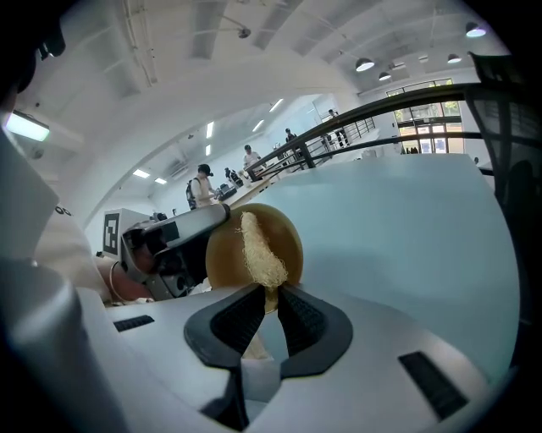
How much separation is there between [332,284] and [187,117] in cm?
324.3

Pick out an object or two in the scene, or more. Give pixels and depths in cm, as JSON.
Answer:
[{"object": "bowl", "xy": [224, 253], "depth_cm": 15.3}]

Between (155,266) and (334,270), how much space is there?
295 millimetres

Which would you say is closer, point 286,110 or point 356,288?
point 356,288

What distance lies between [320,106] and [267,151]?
3.523 m

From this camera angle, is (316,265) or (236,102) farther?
(236,102)

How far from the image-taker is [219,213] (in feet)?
0.464

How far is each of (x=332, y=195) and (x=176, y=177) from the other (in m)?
7.252

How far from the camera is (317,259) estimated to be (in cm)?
27.1

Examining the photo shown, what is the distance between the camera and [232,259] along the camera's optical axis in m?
0.153

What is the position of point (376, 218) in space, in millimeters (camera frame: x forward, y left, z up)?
(260, -263, 0)

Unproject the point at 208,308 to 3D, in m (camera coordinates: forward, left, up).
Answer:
(0.062, 0.036, -0.053)

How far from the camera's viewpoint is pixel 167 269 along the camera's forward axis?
0.140m

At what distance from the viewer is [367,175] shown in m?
0.444

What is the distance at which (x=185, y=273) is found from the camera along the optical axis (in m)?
0.158

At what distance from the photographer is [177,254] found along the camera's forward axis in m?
0.156

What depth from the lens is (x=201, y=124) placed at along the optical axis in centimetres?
214.6

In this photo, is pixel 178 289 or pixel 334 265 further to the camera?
pixel 334 265
